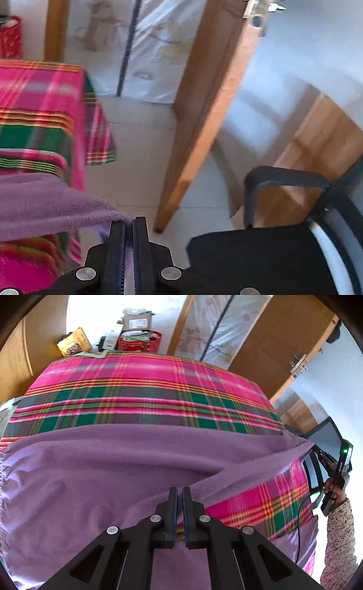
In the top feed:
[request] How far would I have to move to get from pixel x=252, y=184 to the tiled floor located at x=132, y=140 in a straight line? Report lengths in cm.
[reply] I get 93.8 cm.
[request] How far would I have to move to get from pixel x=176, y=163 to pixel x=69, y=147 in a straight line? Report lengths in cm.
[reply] I get 73.9 cm.
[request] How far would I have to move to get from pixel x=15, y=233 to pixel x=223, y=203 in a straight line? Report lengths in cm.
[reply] I get 118.6 cm.
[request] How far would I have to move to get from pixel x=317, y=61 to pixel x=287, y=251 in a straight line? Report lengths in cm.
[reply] I get 67.3 cm.
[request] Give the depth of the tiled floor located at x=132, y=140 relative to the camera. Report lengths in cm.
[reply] Maybe 136.3 cm.
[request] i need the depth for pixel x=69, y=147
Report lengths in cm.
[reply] The camera is 22.8 cm from pixel x=69, y=147.
